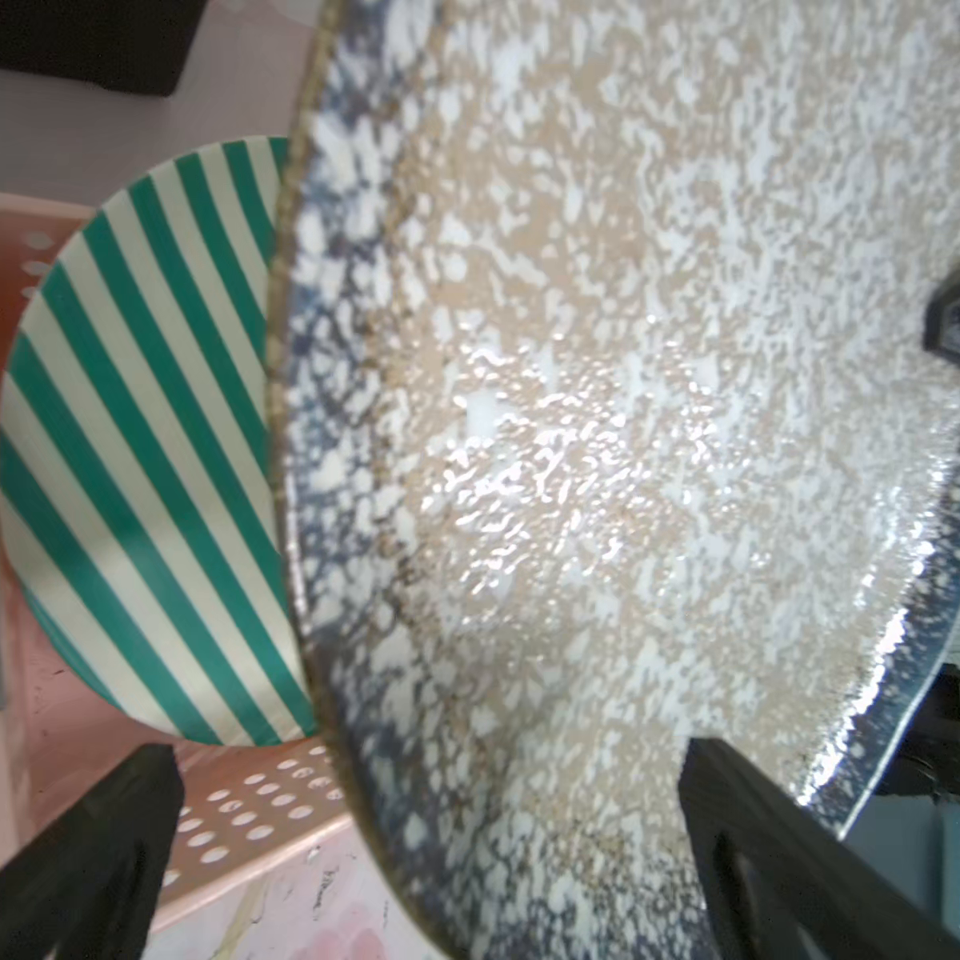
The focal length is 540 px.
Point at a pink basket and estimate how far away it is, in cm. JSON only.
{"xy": [235, 831], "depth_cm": 18.4}
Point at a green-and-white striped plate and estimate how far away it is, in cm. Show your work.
Pixel: (134, 491)
Endpoints: (134, 184), (162, 729)
Size in pixels = sqrt((162 - 134)^2 + (729 - 184)^2) = 546 px
Physical size ≈ 19.3 cm
Distance from the camera = focal length * physical size / size in pixels = 540 * 19.3 / 546 = 19.1 cm
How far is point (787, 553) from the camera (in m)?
0.16
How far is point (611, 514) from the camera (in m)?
0.11
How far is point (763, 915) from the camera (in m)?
0.08
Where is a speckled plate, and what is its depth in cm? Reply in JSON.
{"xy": [635, 465], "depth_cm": 11.5}
